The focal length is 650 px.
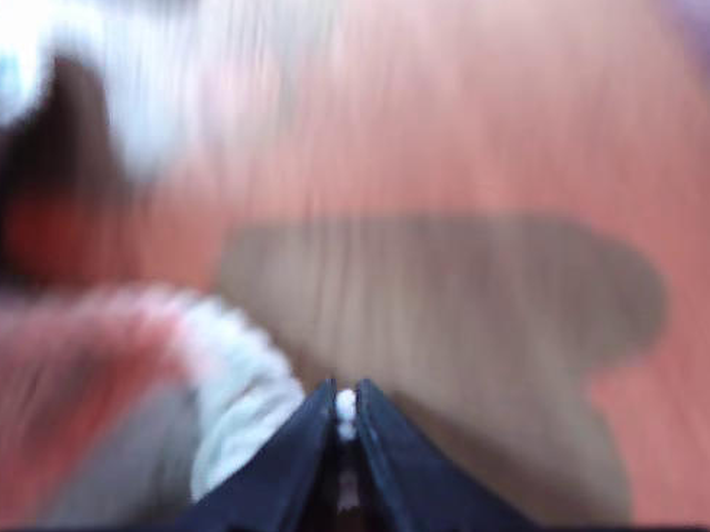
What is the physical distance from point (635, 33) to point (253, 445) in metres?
0.105

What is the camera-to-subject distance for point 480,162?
0.431 feet

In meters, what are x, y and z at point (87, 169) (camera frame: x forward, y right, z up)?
(0.172, -0.072, 0.026)

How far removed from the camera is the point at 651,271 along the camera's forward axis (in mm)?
117

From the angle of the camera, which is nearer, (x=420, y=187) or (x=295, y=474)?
(x=295, y=474)

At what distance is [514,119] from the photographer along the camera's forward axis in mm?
131

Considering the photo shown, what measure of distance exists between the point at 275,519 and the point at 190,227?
90mm

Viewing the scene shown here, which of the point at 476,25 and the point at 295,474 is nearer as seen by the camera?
the point at 295,474

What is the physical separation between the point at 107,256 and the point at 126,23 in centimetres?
6.6

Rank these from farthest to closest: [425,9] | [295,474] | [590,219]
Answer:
[425,9]
[590,219]
[295,474]

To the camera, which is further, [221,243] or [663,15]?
[221,243]

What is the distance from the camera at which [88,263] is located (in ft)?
0.542

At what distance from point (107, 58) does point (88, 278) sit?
62mm

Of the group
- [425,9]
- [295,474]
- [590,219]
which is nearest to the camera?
[295,474]

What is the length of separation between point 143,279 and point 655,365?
4.41 inches

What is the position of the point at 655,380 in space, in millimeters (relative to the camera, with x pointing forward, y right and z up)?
(113, 50, -19)

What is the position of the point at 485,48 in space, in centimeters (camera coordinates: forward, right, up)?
(13.6, 2.7, 4.5)

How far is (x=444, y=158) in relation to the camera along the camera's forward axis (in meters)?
0.135

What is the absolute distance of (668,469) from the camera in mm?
110

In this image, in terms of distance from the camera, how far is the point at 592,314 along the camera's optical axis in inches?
4.67

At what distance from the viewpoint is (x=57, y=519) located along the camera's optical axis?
0.394 ft

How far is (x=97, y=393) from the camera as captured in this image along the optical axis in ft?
0.425

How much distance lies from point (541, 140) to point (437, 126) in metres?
0.021
